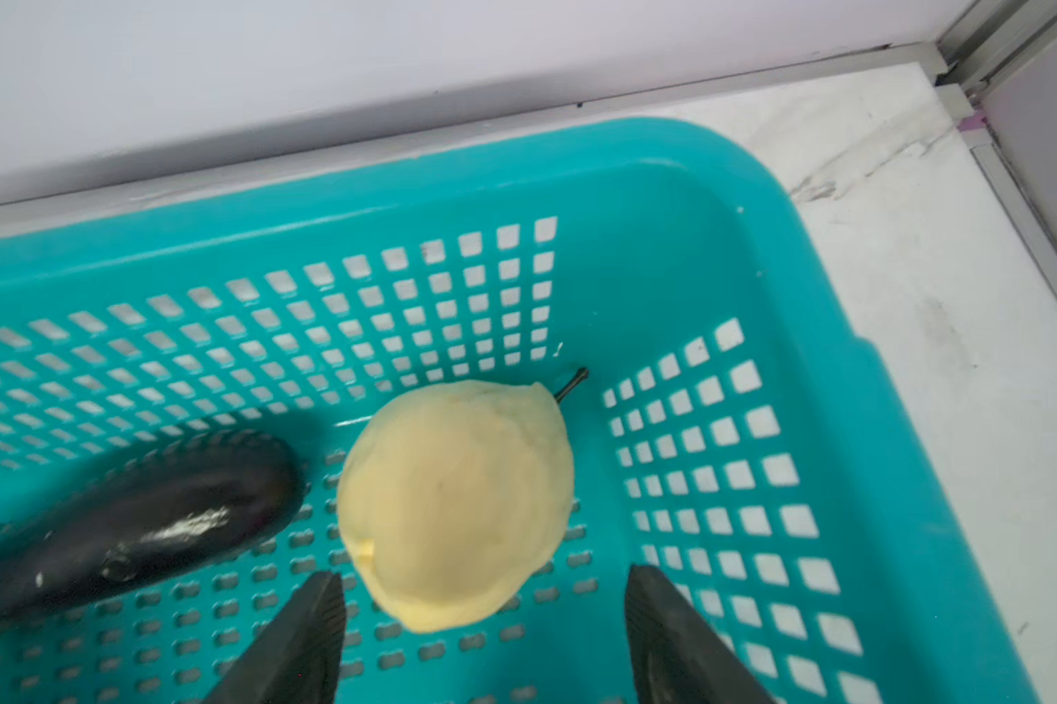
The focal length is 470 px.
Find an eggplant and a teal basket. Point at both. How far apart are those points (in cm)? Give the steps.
Eggplant: pixel (203, 499), depth ≈ 15.9 cm
Teal basket: pixel (605, 247), depth ≈ 13.9 cm
Gap across the image ≈ 15.2 cm
Depth gap = 15.9 - 13.9 = 2.0 cm
Straight-line distance = √(gap across the image² + depth gap²) = √(15.2² + 2.0²) = 15.3 cm
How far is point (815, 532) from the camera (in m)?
0.105
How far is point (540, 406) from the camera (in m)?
0.162
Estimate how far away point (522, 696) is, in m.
0.168
